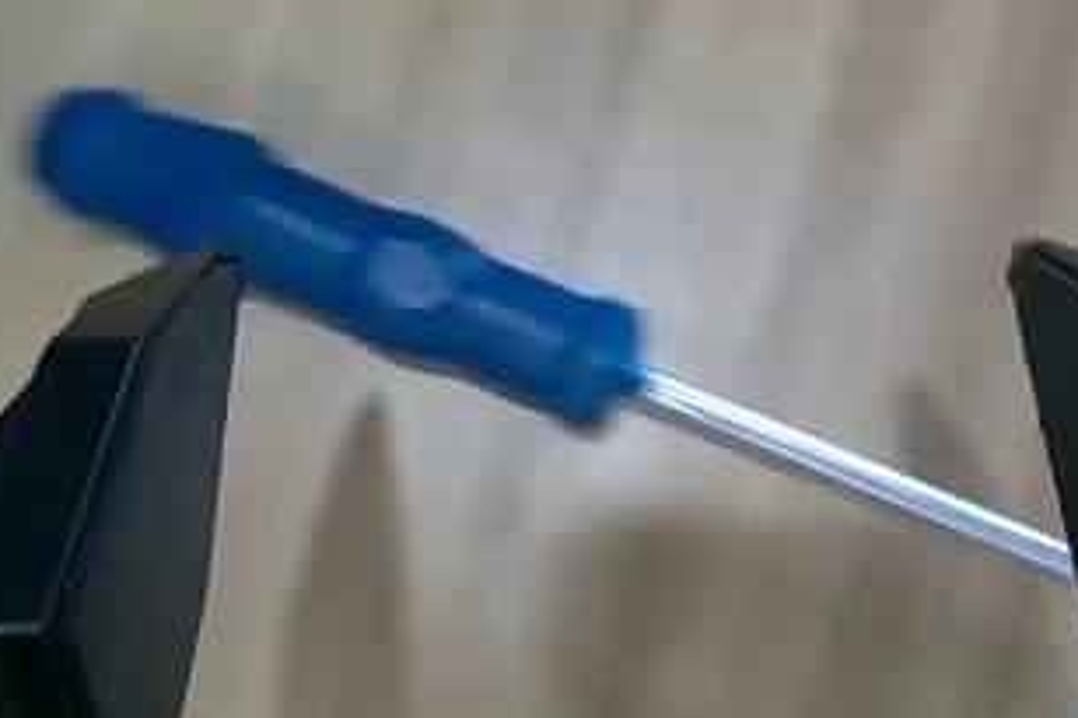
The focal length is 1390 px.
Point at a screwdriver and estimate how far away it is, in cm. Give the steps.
Position in the image: (400, 285)
Edge pixels: (38, 120), (1057, 577)
Apparent size = √((1057 - 38)² + (577 - 120)²) = 1117 px
True size ≈ 14.8 cm
Distance = focal length × true size / apparent size = 1390 × 14.8 / 1117 = 18.4 cm
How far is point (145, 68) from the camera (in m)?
0.204
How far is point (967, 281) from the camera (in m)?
0.194
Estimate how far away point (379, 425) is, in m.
0.195
